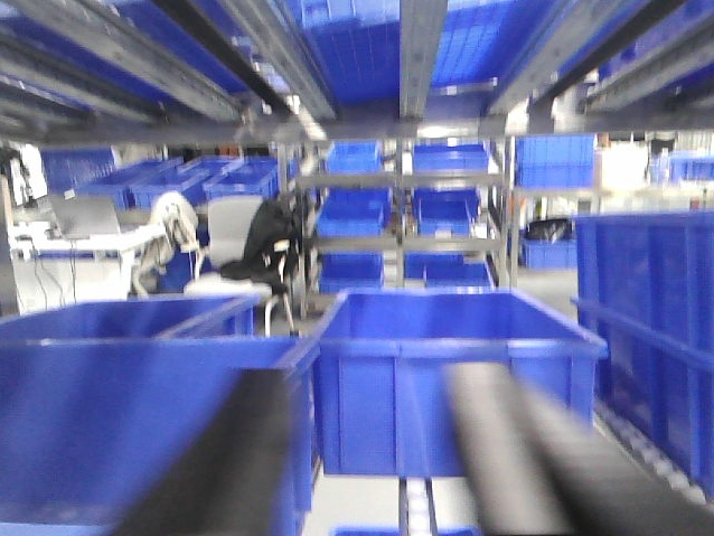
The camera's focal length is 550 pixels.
**Question:** camera distance: pixel column 580, row 115 less than the blue crate wall near column 99, row 413?
**Answer:** no

